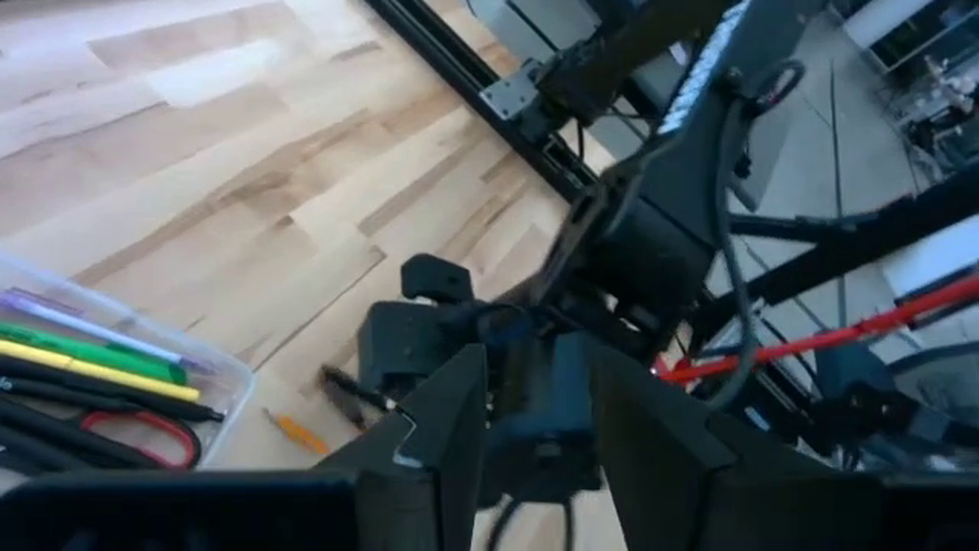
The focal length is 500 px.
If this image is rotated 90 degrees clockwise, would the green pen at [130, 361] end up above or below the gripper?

above

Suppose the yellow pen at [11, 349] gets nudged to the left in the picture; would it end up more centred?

no

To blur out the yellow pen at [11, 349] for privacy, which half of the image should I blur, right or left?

left

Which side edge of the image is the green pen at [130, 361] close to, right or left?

left

